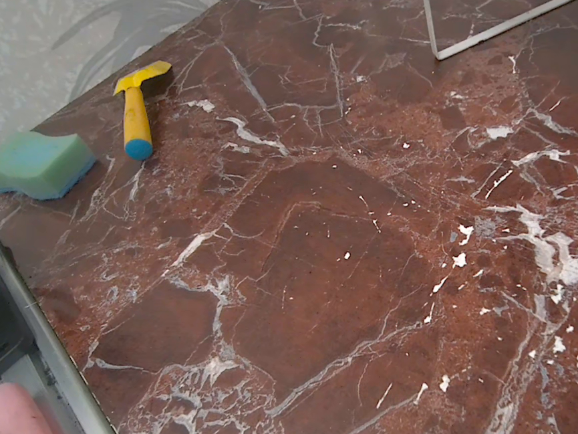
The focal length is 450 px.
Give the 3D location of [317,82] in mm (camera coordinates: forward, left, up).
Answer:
(502, -35, 135)

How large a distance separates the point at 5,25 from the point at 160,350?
0.54 meters

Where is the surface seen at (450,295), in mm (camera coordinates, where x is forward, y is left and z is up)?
(273, -103, -48)

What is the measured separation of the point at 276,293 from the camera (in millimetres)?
337

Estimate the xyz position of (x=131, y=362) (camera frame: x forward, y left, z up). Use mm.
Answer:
(351, 106, -98)

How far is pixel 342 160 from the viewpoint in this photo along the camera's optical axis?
40.2 cm

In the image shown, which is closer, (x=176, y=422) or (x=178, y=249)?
(x=176, y=422)

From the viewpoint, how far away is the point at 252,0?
718 mm

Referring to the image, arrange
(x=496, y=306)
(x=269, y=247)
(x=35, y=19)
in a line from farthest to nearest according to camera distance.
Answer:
1. (x=35, y=19)
2. (x=269, y=247)
3. (x=496, y=306)

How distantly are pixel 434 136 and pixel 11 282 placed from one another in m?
0.40

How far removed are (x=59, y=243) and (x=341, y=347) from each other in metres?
0.32

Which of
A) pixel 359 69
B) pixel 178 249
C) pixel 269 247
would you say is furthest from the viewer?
pixel 359 69

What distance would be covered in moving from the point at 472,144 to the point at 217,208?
0.747 feet

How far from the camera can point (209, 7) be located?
32.39 inches

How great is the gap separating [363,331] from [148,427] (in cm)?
14.7

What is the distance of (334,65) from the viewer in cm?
51.1

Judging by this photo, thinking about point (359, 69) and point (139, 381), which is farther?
point (359, 69)

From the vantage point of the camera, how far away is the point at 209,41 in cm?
67.4

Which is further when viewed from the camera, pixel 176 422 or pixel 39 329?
pixel 39 329

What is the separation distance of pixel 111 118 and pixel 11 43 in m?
0.19

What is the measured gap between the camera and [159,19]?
78.9 cm

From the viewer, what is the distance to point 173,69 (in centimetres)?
65.2

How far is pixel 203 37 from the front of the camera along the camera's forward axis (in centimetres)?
69.0
